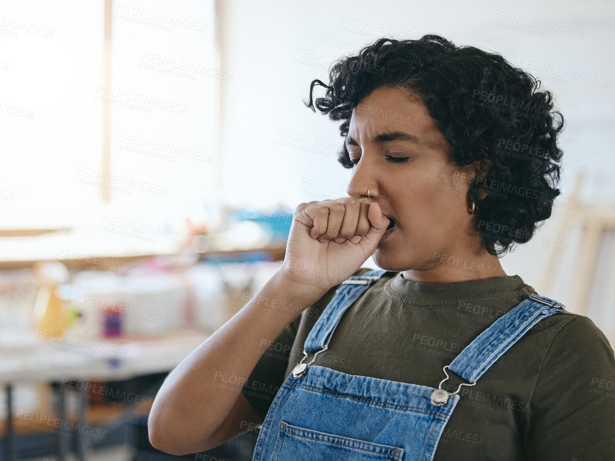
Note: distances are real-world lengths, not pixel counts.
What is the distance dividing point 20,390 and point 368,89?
2785mm

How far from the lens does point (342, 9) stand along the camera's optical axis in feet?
10.5

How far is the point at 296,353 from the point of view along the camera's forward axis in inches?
44.3

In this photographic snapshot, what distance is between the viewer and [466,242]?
103cm

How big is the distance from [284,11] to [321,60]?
0.57m

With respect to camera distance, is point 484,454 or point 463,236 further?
point 463,236

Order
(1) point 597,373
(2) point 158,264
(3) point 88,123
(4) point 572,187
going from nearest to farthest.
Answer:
1. (1) point 597,373
2. (4) point 572,187
3. (2) point 158,264
4. (3) point 88,123

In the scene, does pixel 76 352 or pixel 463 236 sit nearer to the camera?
pixel 463 236

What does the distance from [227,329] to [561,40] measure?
1872 mm

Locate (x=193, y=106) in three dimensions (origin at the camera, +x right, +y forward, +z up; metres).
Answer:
(-0.82, 4.22, 0.89)

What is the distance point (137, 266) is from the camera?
318cm

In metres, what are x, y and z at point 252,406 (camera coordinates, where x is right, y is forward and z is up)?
(-0.11, 1.15, -0.35)

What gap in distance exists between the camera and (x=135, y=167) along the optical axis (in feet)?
12.9

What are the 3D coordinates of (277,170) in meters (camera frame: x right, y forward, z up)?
(-0.19, 3.73, 0.38)

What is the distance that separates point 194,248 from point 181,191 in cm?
84

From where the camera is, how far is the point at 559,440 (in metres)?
0.79

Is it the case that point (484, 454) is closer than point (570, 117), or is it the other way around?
point (484, 454)

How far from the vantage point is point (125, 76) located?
3.90 m

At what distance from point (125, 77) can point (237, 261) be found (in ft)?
5.09

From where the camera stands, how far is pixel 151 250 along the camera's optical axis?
11.0ft

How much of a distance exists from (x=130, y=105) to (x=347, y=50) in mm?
1597

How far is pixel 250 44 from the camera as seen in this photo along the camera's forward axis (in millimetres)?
4015

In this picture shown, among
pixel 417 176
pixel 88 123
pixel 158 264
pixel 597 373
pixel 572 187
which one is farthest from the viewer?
pixel 88 123
